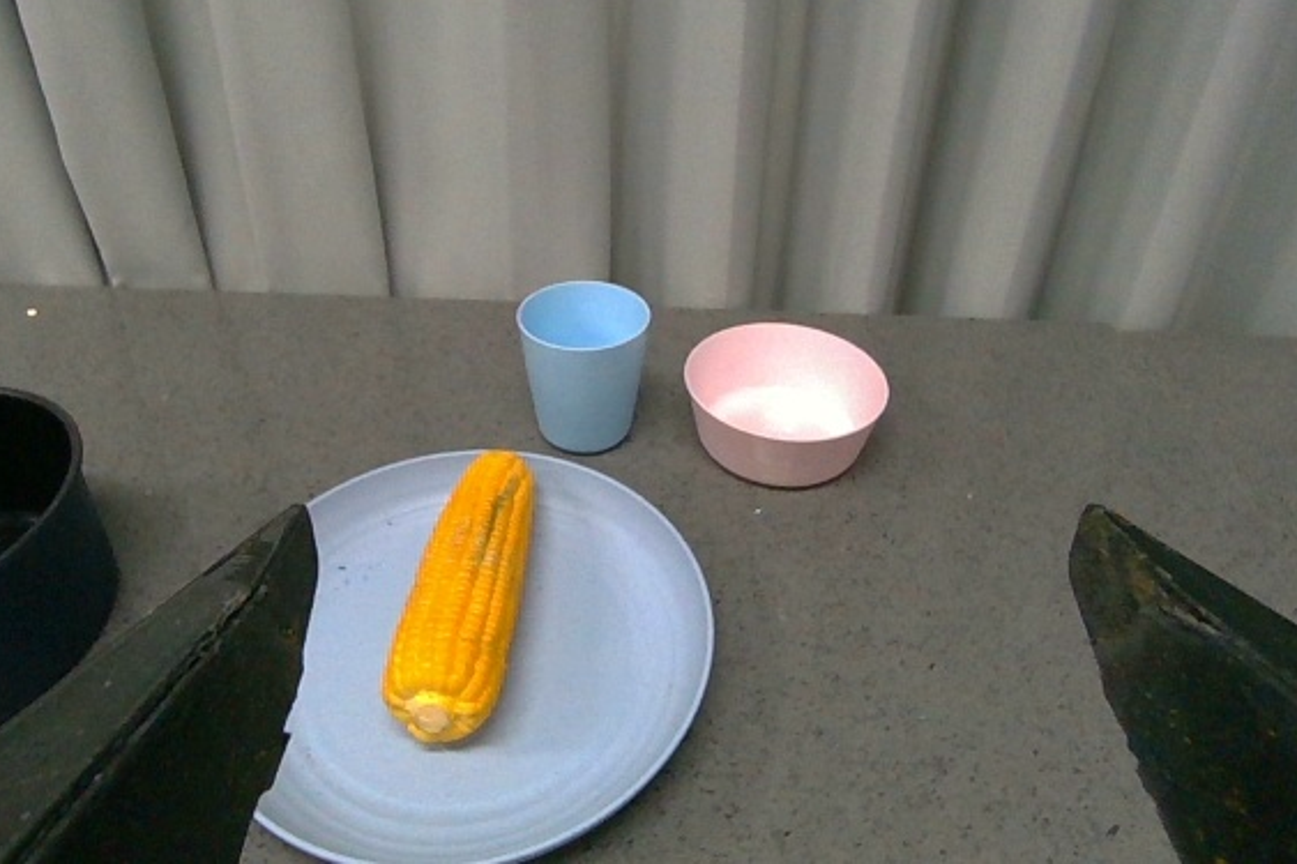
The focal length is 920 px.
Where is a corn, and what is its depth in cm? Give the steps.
Position in the image: (464, 595)
Edges: (415, 580), (520, 615)
Size in the image = sqrt((520 - 415)^2 + (615 - 580)^2) = 111 px
Real size: about 4.9 cm
Depth = focal length * real size / size in the image = 920 * 4.9 / 111 = 40.6 cm
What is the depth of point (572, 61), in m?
0.623
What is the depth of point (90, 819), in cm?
6.3
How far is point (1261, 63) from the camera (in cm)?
58.9
